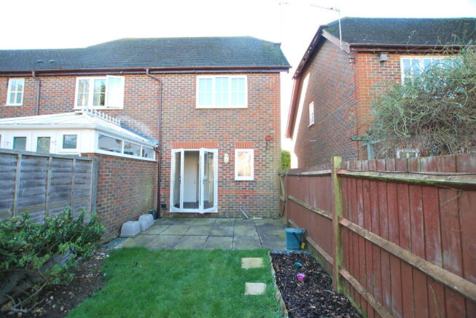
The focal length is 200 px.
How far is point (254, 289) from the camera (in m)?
2.756
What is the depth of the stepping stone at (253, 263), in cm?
347.3
